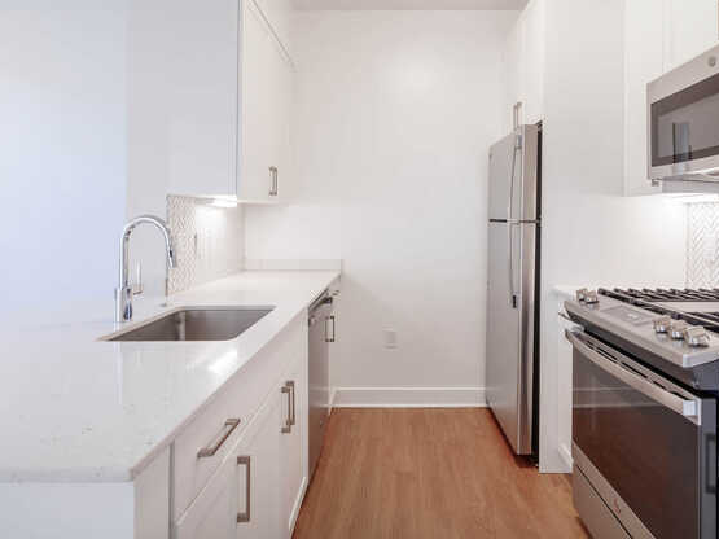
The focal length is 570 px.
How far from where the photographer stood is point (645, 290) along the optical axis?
7.01 feet

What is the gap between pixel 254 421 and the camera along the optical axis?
148 cm

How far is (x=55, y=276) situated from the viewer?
3.37 meters

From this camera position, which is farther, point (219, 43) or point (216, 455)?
point (219, 43)

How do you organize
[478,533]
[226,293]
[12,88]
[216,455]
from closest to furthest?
1. [216,455]
2. [478,533]
3. [226,293]
4. [12,88]

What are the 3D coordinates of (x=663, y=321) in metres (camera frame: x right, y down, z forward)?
(0.82, 0.14, 1.50)

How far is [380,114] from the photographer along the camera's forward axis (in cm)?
375

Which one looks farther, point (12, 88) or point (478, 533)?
point (12, 88)

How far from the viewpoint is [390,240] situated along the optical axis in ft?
12.4

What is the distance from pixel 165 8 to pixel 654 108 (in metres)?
1.95

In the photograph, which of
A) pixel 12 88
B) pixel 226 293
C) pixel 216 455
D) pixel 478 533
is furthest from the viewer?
pixel 12 88

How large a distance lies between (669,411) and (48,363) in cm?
150

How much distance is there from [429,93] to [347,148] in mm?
645

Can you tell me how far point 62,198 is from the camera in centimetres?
335

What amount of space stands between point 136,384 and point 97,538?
0.38 metres

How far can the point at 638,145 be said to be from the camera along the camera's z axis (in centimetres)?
243

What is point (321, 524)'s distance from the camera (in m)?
2.30

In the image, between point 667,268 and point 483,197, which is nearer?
point 667,268

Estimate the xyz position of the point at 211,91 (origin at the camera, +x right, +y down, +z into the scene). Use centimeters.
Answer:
(-61, -73, 237)

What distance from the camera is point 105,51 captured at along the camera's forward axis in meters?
3.33

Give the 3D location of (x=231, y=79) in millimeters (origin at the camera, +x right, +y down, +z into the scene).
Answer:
(-527, -782, 2362)

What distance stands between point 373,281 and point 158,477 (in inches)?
117

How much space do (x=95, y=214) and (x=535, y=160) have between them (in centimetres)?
248
